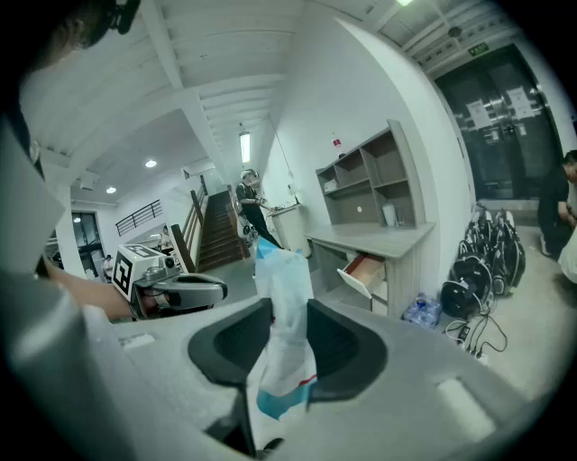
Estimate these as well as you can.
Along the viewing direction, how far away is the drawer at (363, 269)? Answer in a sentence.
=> Along the camera's viewing axis, the drawer at (363, 269) is 0.70 m out.
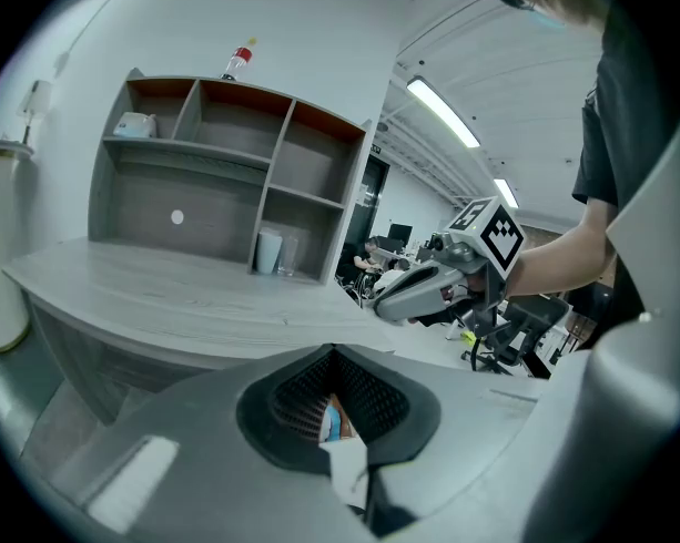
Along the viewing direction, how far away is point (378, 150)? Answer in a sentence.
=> Along the camera's viewing axis, point (378, 150) is 2.58 m out.
